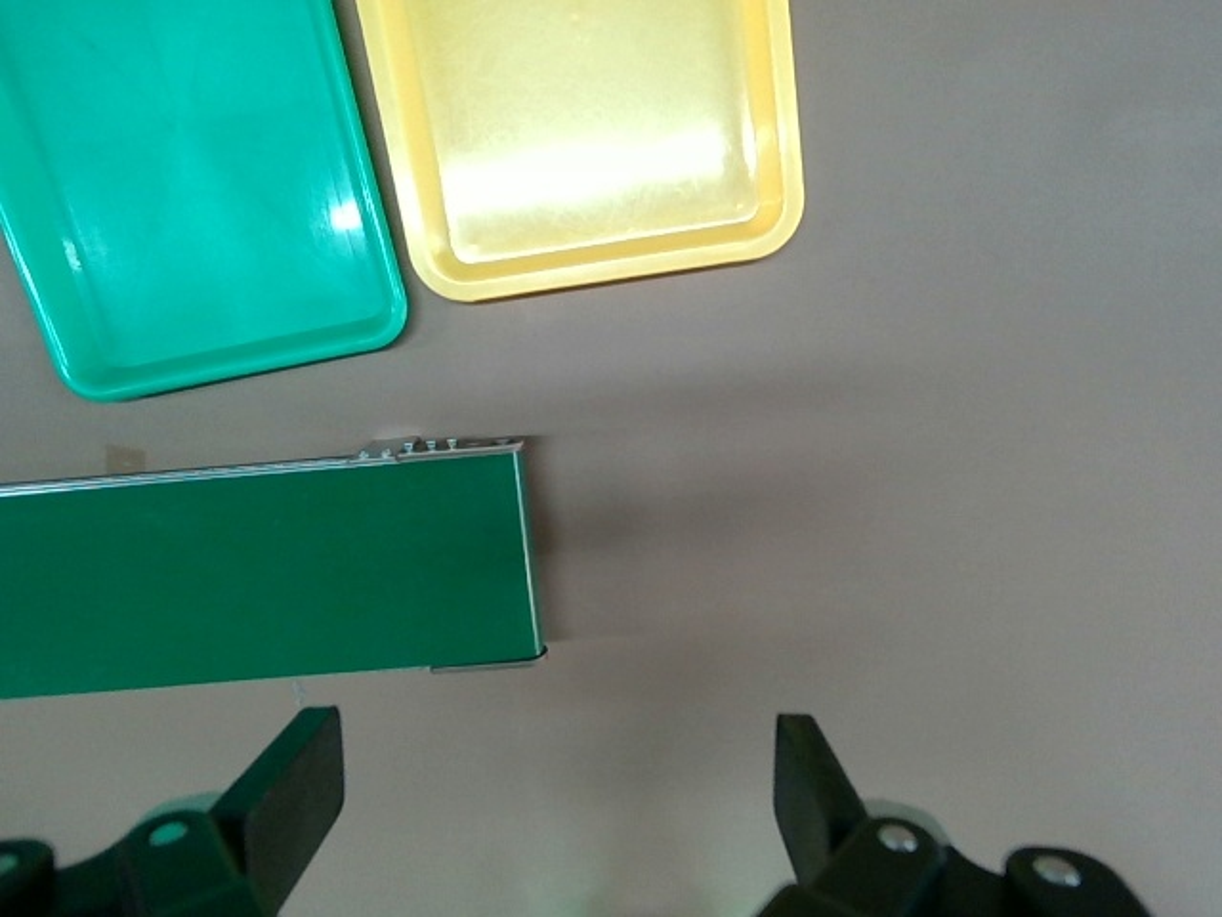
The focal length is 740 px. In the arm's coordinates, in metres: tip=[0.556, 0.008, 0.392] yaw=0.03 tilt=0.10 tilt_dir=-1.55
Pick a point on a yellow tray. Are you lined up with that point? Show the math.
Yellow tray: pixel (579, 142)
Where the gripper would land: (595, 427)
Gap right in the image: about -0.007 m
Gap up in the image: about 0.198 m
Image right, in the arm's axes = (cos(yaw), sin(yaw)) = (cos(0.03), sin(0.03)) = (1.000, 0.030)
Image up, in the arm's axes = (-sin(yaw), cos(yaw)) = (-0.030, 1.000)
Move = gap right * image right + gap up * image up = -0.007 * (1.000, 0.030) + 0.198 * (-0.030, 1.000) = (-0.013, 0.198) m
Target = tip + move = (0.556, 0.008) + (-0.013, 0.198) = (0.543, 0.206) m
Distance to move = sqrt((-0.013)^2 + 0.198^2) = 0.198 m
Lined up (within 0.02 m)? 0.198 >= 0.02, so no
